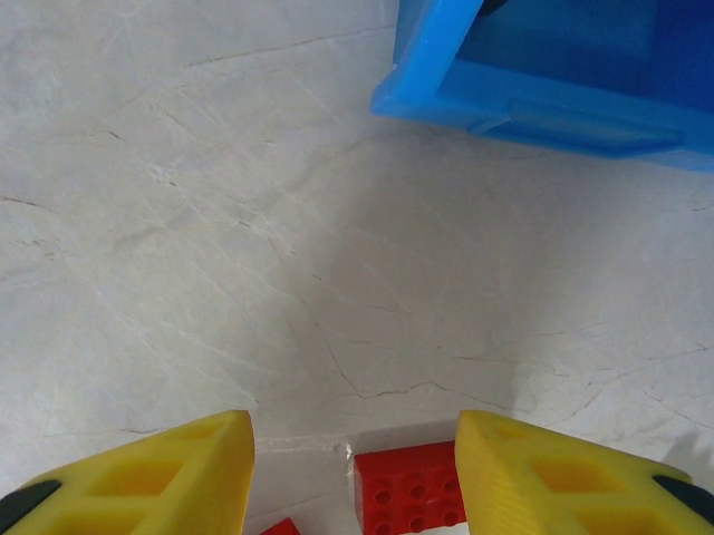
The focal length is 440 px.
fingertip-to-red lego at (x=407, y=490) distance (inches)	4.8
vertical aim offset for the blue bin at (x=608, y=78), gripper frame (inches; positive means down)	-2.5
side shift to align with the blue bin (inches; count left as positive)	-4.9
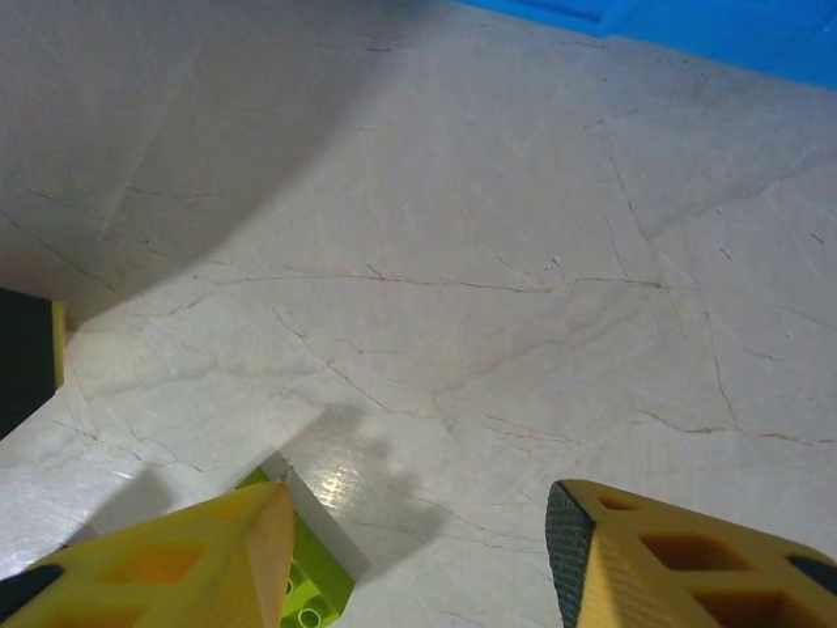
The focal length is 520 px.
fingertip-to-lime-green lego at (x=321, y=585) distance (inches)	5.0
vertical aim offset for the blue bin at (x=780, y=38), gripper frame (inches; use signs: + is down)	-3.1
side shift to align with the blue bin (inches; positive means left)	-3.3
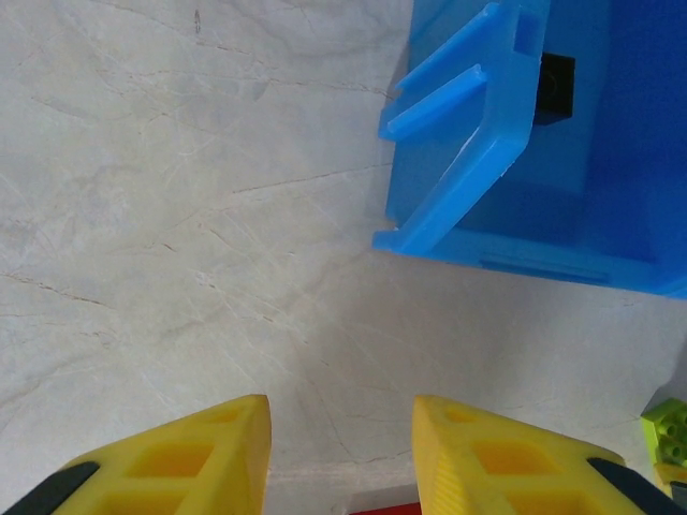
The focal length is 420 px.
fingertip-to-translucent blue plastic bin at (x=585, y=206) distance (inches)	9.2
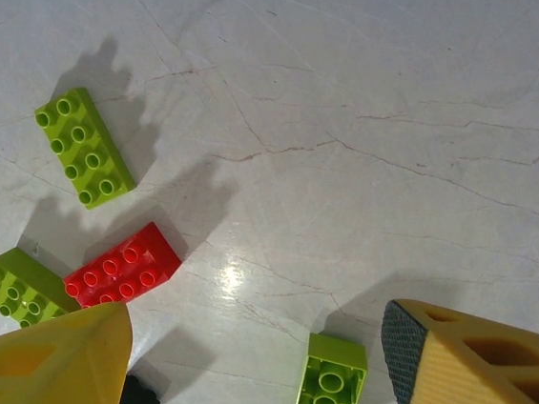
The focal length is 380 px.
fingertip-to-lime-green lego at (x=70, y=119) distance (inches)	6.5
